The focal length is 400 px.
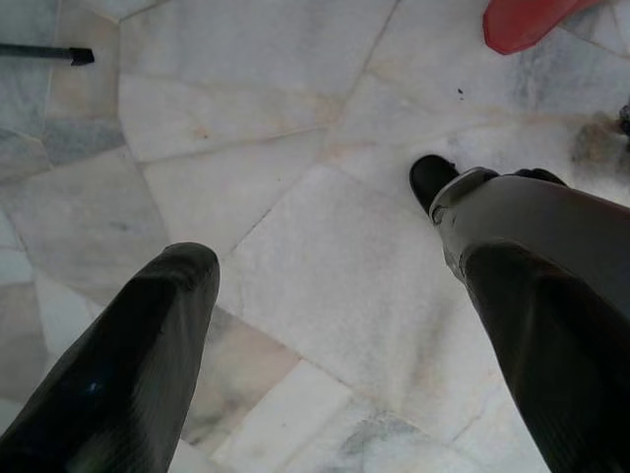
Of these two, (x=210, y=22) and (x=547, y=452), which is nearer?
(x=547, y=452)

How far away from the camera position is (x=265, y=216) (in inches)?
25.95

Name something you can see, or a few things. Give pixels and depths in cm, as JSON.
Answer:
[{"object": "marble floor", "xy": [296, 148], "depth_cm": 63.0}]

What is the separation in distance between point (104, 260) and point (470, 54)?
0.696 meters

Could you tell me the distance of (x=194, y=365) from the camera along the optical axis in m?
0.088

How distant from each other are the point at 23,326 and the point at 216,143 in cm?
55.2

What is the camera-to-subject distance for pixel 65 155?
2.311 feet

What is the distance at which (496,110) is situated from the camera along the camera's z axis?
22.78 inches

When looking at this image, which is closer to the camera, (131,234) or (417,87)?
(417,87)

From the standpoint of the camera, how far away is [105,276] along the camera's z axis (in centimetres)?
73.7

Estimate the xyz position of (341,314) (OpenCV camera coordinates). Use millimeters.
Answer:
(36, 130, 669)

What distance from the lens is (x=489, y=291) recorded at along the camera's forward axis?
0.089 m

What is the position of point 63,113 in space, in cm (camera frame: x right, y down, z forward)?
(-44.2, -21.2, 69.1)

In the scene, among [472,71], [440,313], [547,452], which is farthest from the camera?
[440,313]

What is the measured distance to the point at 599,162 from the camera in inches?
22.48

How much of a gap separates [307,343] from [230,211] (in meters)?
0.258

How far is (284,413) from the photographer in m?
0.720

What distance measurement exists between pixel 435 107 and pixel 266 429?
0.620 m
